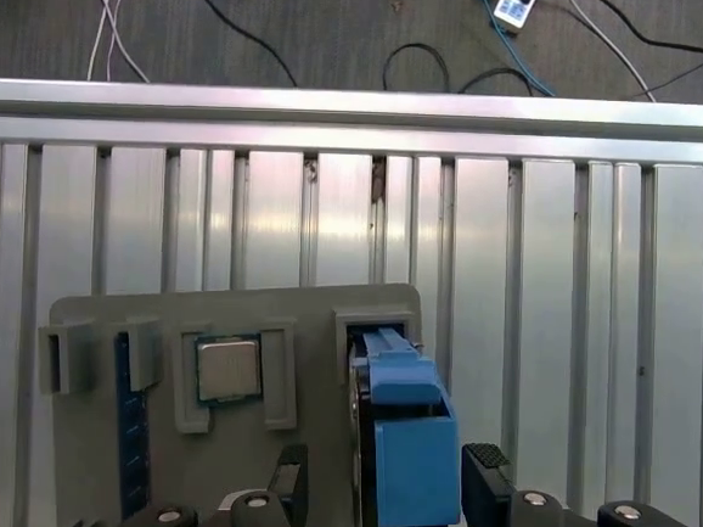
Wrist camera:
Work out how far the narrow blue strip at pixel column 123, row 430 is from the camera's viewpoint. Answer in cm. 24.1 centimeters
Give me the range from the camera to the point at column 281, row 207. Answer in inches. 11.1 inches
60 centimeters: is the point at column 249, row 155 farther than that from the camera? no
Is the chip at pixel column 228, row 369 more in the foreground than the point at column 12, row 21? yes
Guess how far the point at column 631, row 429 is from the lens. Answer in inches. 10.9 inches
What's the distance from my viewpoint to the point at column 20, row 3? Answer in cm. 115.1 centimeters
